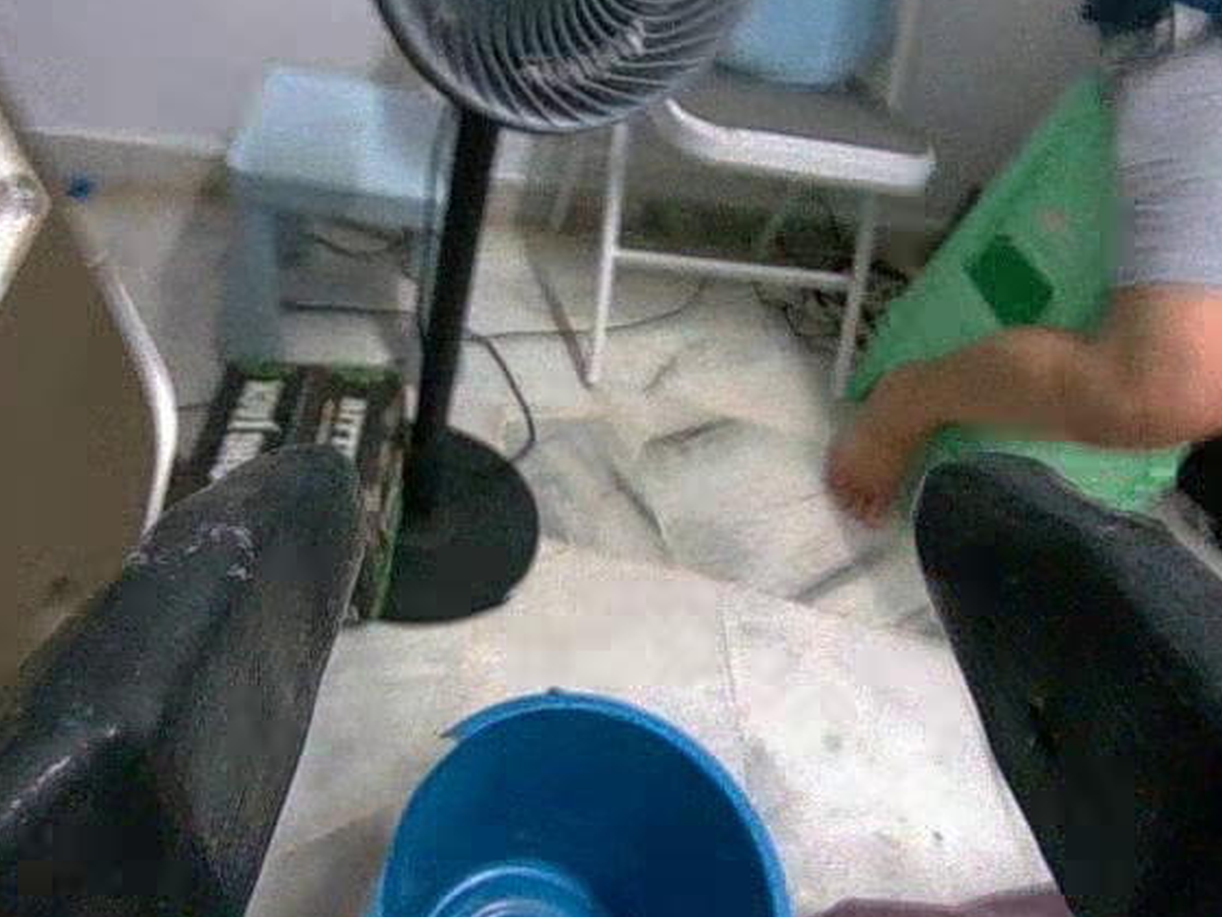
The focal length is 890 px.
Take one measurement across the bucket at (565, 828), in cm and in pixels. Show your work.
True size ≈ 24.5 cm
Edge pixels: (400, 828), (762, 828)
Size in the image = 762 - 400 = 362 px
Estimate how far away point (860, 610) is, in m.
1.085
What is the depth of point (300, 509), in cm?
8.1
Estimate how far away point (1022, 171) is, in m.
1.097
